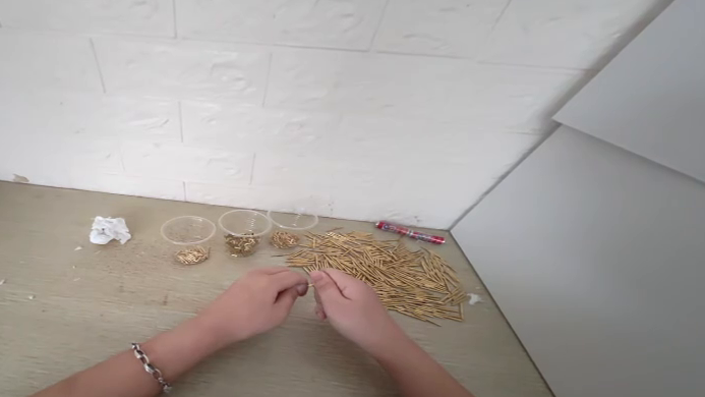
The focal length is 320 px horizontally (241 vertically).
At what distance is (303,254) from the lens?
1.475ft

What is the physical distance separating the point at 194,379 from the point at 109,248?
24.6 cm

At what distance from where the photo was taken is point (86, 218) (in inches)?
15.44

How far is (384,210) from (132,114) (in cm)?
41.6

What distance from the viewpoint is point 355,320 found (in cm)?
28.5

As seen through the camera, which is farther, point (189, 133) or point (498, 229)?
point (498, 229)

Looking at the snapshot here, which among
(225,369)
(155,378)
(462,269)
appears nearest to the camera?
(155,378)

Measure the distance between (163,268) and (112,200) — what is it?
21.9cm

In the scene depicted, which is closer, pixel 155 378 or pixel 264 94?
pixel 155 378

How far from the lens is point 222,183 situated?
0.485 meters

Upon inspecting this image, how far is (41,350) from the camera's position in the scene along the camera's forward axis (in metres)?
0.207

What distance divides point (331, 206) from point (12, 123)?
509 mm

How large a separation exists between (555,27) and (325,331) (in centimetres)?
43.0

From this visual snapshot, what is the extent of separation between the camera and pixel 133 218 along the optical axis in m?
0.420

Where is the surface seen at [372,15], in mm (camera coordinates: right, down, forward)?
(10, -222, 363)

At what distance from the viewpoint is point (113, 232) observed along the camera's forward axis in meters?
0.356

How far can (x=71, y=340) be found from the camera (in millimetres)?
227

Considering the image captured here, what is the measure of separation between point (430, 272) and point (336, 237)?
0.136 metres

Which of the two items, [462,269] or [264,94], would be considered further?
[462,269]

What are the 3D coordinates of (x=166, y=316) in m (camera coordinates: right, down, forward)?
(-0.188, 0.164, 0.287)

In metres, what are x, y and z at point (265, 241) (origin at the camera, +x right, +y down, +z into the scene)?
(-0.116, 0.076, 0.442)

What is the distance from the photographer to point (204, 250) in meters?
0.392

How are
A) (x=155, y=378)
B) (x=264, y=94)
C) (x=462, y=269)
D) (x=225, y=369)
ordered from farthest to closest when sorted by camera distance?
(x=462, y=269), (x=264, y=94), (x=225, y=369), (x=155, y=378)
